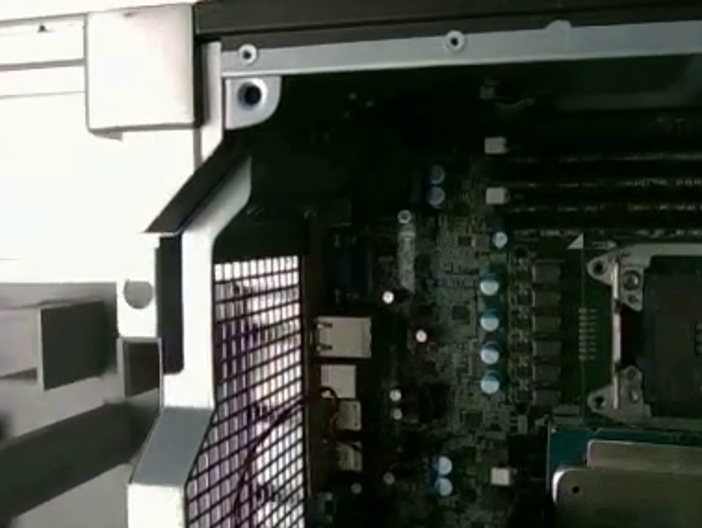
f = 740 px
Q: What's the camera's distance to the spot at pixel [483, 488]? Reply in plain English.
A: 31.1 cm or so.
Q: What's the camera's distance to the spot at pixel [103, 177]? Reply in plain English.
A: 38.7 cm or so.
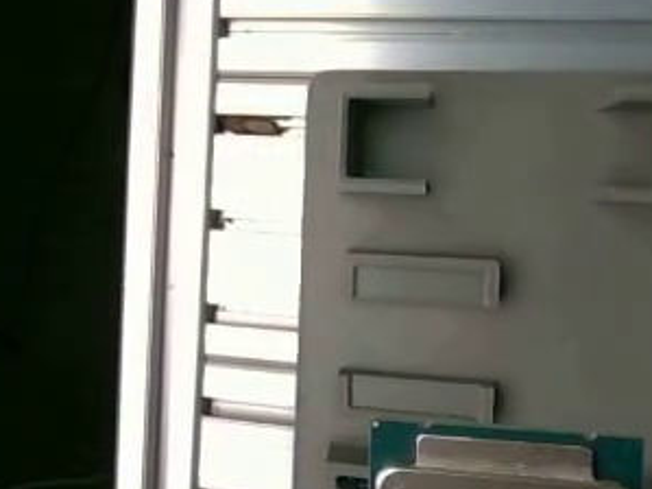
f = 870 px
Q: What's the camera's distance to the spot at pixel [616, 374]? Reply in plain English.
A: 33.8 cm or so.
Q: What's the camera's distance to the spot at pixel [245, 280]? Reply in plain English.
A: 35.8 cm or so.
